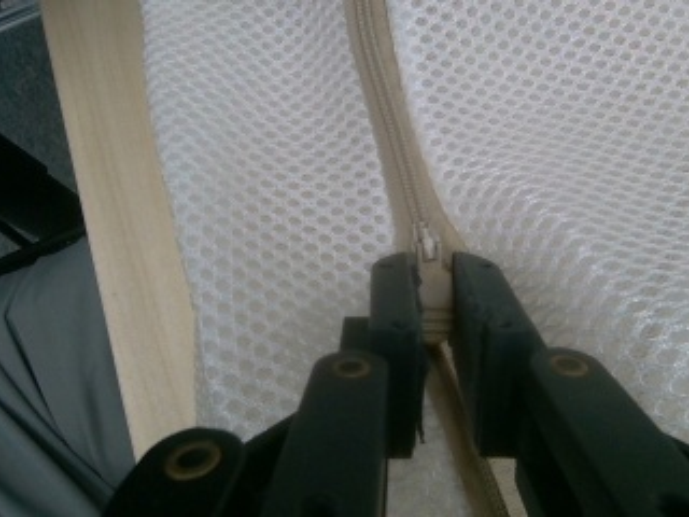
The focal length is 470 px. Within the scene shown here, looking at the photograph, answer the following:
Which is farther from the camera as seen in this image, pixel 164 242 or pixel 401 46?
pixel 164 242

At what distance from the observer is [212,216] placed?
0.359 feet

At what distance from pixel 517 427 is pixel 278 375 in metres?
0.047

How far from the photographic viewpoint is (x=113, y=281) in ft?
0.507

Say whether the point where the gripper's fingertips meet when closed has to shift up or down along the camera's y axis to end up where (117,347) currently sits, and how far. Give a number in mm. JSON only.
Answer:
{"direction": "down", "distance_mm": 21}

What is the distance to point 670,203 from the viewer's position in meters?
0.114

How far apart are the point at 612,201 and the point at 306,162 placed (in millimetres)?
81

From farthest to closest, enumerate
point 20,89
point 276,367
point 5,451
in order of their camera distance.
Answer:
point 20,89 → point 5,451 → point 276,367

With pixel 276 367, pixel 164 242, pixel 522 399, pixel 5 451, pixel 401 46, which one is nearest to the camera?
pixel 522 399

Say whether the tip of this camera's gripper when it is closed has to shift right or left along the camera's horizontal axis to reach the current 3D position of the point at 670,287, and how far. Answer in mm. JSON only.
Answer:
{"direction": "right", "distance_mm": 58}

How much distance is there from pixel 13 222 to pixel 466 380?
0.399m

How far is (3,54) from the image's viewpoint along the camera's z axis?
1022 millimetres

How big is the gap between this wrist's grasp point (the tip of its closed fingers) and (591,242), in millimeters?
44

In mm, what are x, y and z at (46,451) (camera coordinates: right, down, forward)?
(-125, 81, 208)

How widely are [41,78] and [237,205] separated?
110.8 cm

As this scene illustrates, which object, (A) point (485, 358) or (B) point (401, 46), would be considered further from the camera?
(B) point (401, 46)

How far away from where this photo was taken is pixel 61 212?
0.367 m

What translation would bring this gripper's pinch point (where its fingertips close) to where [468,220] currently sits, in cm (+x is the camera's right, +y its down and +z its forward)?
(0.8, -1.5, -1.2)

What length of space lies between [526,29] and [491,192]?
6.6cm

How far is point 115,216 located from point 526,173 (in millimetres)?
128

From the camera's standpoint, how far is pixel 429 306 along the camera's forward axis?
0.090 metres

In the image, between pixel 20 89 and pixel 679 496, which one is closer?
pixel 679 496

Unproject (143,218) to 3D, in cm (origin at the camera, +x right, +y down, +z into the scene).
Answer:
(-6.4, -1.3, 15.7)

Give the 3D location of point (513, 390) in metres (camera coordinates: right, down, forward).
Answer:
(0.025, 0.020, 0.068)

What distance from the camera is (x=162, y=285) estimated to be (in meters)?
0.151

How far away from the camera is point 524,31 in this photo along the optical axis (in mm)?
133

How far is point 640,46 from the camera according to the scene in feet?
0.419
